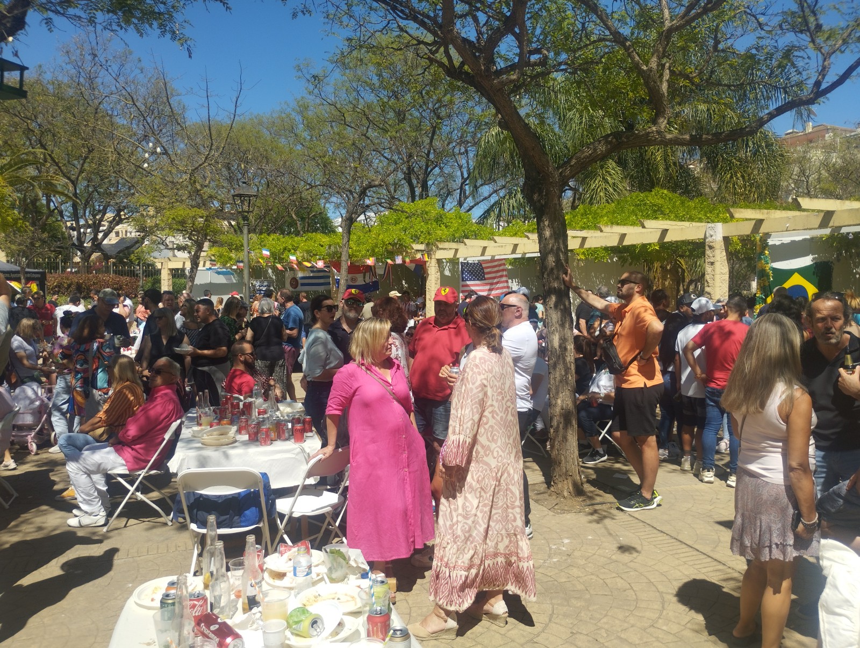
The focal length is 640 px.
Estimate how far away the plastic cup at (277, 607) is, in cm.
250.0
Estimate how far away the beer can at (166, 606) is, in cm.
232.8
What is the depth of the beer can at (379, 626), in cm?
234.8
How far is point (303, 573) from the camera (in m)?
2.789
